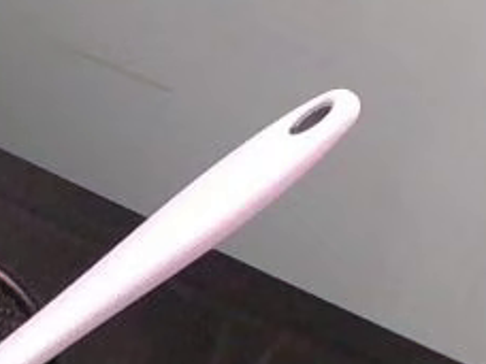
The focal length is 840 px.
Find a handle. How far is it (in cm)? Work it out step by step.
Position in the image: (250, 175)
Endpoints: (101, 260), (132, 300)
Size in pixels = √((132 - 101)² + (300 - 260)²) = 51 px
Physical size ≈ 1.1 cm
Depth = focal length × physical size / size in pixels = 840 × 1.1 / 51 = 18.1 cm
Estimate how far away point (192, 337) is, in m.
0.373
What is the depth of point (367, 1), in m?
0.676
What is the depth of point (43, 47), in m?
0.783
